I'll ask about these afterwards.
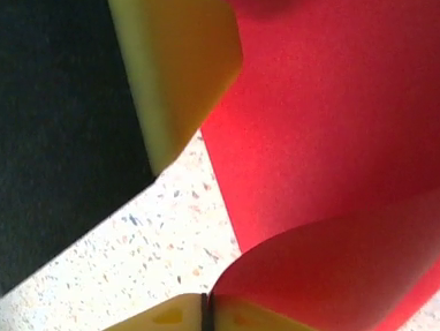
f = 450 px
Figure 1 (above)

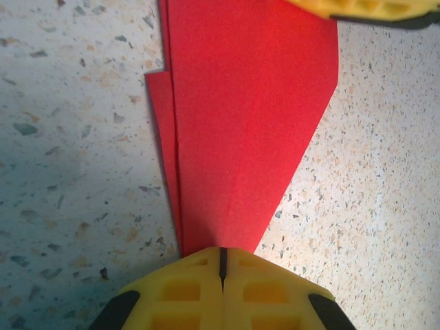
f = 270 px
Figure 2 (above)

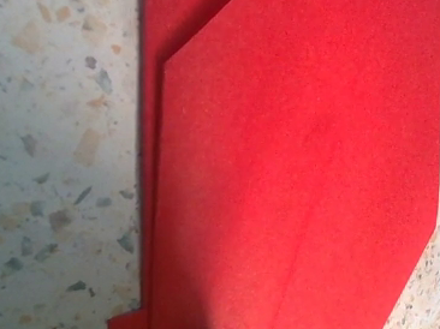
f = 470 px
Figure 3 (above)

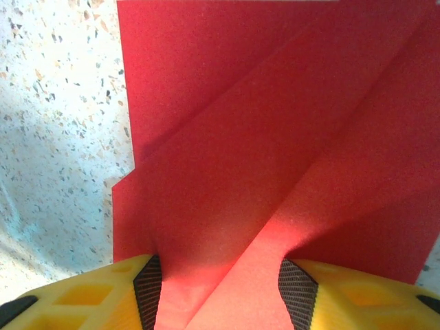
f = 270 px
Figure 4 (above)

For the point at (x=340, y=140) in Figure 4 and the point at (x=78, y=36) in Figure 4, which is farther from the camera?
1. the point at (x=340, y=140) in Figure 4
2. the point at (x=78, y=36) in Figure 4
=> 2. the point at (x=78, y=36) in Figure 4
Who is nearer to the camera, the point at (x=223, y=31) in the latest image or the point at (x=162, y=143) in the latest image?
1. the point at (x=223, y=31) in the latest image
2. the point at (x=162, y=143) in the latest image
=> 1. the point at (x=223, y=31) in the latest image
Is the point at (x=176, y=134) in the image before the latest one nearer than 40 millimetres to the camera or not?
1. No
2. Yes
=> 1. No
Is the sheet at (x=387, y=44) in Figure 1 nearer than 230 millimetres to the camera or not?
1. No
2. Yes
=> 2. Yes
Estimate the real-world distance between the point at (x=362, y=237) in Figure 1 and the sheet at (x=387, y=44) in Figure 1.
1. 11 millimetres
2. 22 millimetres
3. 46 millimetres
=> 3. 46 millimetres
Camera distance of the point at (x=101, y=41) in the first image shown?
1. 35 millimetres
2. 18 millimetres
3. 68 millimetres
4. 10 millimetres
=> 3. 68 millimetres
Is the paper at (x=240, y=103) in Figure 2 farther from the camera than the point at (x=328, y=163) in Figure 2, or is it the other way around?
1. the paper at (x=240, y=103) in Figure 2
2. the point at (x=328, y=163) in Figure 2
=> 2. the point at (x=328, y=163) in Figure 2
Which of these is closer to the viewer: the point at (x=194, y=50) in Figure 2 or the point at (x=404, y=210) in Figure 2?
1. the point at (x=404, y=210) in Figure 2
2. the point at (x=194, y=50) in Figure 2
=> 2. the point at (x=194, y=50) in Figure 2
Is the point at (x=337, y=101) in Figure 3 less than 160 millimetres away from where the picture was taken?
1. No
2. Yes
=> 2. Yes
